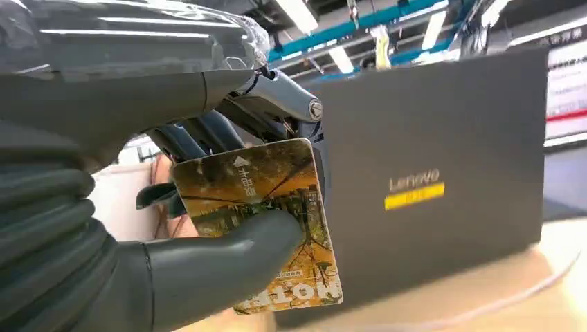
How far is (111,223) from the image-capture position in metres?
0.56

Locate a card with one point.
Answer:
(256,181)

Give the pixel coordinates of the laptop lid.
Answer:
(443, 158)
